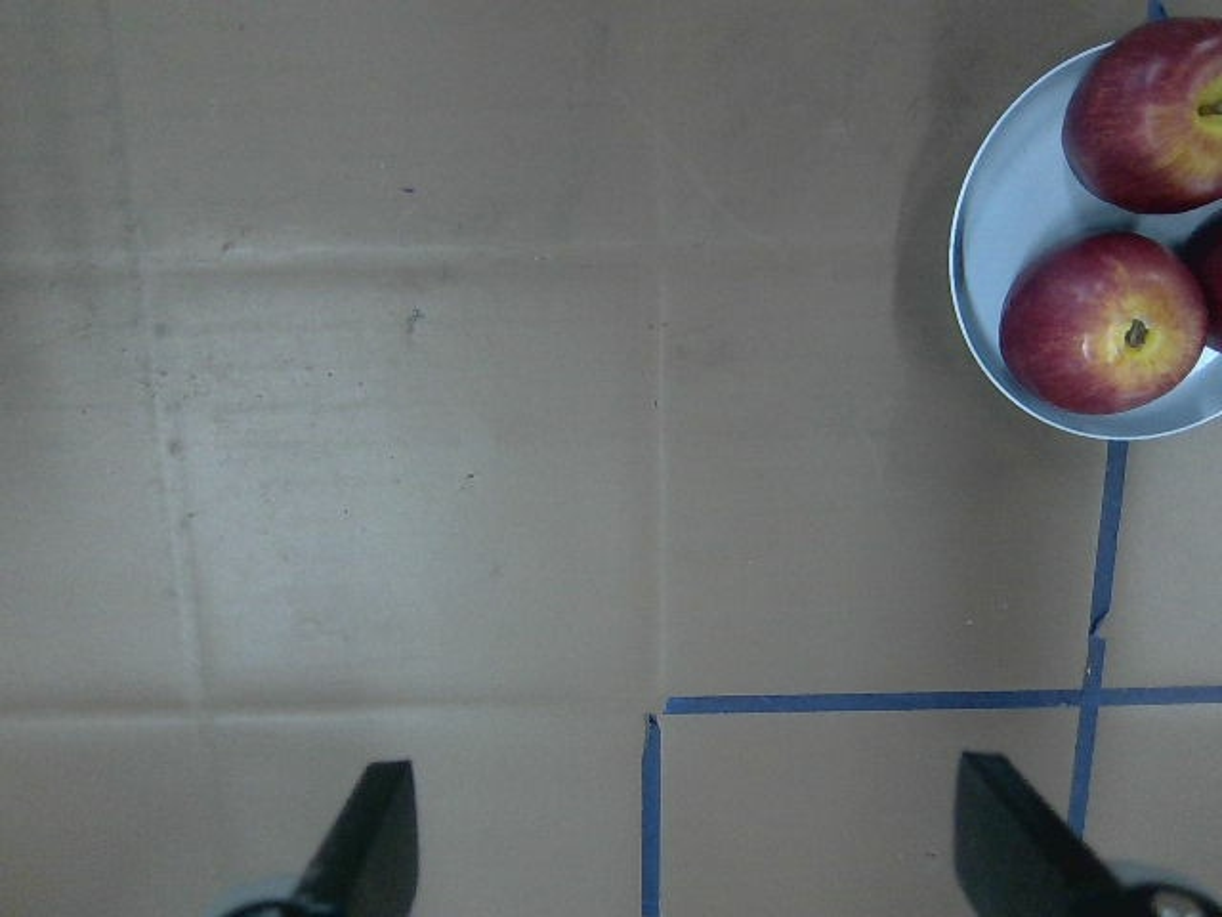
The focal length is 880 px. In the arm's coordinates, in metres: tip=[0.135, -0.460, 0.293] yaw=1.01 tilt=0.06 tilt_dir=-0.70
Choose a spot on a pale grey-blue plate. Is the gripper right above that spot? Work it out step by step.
Pale grey-blue plate: at (993, 211)
Where the gripper would land: (644, 488)
Error right in the image ≈ 0.167 m
Error up in the image ≈ 0.133 m
Image right, in the arm's axes = (cos(yaw), sin(yaw)) = (cos(1.01), sin(1.01)) = (0.532, 0.847)
Image up, in the arm's axes = (-sin(yaw), cos(yaw)) = (-0.847, 0.532)
Move = error right × image right + error up × image up = 0.167 × (0.532, 0.847) + 0.133 × (-0.847, 0.532) = (-0.024, 0.212) m
Target = tip + move = (0.135, -0.460) + (-0.024, 0.212) = (0.111, -0.248) m
Length of the move = √((-0.024)² + 0.212²) = 0.213 m
Lined up (within 0.02 m)? 0.213 ≥ 0.02, so no
